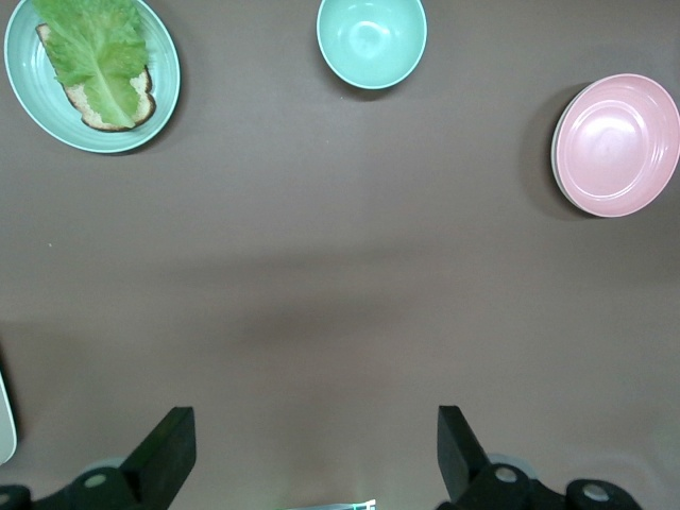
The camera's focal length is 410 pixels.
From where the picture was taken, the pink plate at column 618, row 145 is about 60.6 centimetres away.
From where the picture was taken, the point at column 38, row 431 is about 62.0 centimetres away.
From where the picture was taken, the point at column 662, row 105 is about 59.0 centimetres away.
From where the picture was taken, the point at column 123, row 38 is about 48.9 centimetres away.
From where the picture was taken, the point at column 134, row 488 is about 11.0 centimetres away.
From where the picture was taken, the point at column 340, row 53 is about 53.0 centimetres away.
